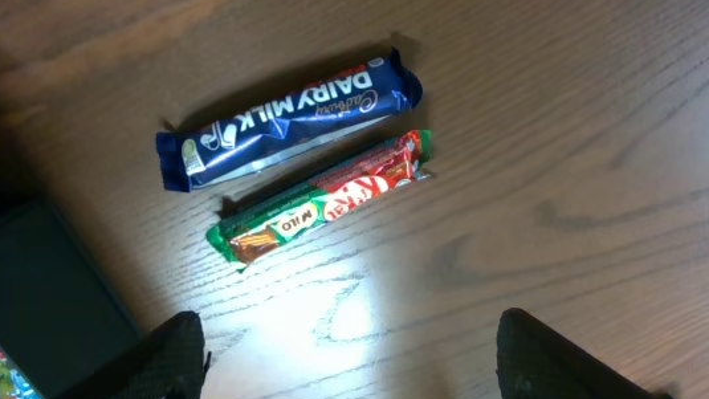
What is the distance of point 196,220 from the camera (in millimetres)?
265

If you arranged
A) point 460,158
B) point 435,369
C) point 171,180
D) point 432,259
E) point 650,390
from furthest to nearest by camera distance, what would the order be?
point 650,390
point 435,369
point 432,259
point 460,158
point 171,180

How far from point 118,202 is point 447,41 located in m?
0.215

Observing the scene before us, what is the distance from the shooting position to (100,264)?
0.886ft

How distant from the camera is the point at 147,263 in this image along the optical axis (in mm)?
273

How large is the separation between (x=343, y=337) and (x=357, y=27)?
0.675 ft

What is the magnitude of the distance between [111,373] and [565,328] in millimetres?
326

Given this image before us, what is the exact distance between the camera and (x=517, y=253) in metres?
0.294

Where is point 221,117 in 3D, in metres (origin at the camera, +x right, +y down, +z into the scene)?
(-0.076, -0.047, 0.243)

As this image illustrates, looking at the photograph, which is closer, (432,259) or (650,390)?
(432,259)

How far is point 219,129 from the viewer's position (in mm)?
223

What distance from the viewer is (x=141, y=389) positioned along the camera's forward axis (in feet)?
0.221

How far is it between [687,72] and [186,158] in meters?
0.296

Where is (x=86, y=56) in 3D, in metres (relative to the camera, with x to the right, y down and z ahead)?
(-0.145, -0.077, 0.225)

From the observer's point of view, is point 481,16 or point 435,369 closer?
point 481,16

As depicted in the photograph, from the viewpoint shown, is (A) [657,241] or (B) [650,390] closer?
(A) [657,241]

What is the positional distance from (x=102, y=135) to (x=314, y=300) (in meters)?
0.166

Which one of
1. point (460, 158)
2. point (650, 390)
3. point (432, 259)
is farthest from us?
point (650, 390)

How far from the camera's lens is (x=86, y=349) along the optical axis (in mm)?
239

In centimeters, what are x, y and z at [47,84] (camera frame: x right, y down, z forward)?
(-16.9, -6.3, 22.8)

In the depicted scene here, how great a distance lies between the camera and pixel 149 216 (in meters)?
0.261

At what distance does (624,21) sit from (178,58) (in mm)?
252

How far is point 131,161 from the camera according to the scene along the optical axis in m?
0.248
